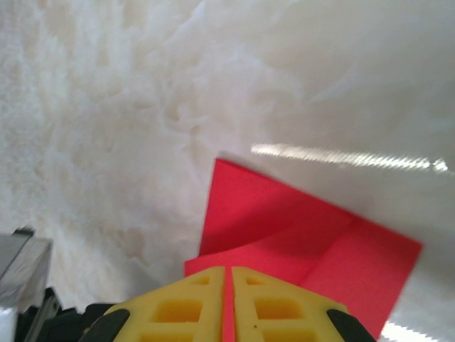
Is the matte red paper sheet located at (267, 227) rightward of where the gripper currently is?
1) No
2) Yes
2)
how far in front of the tool tip is the matte red paper sheet located at (267, 227), along the approach
1) 1.5 centimetres
2) 2.4 centimetres
3) 6.3 centimetres
4) 3.9 centimetres
4)
